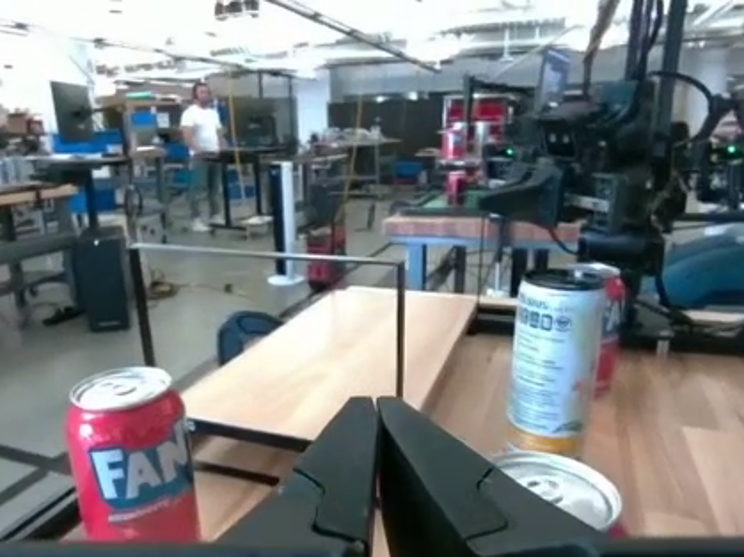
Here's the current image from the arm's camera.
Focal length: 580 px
What direction, left or right, puts the gripper in line with the red can located at [126, 423]?
Answer: left
What is the depth value of the red can located at [126, 423]? In cm, please.
Answer: 29.7 cm
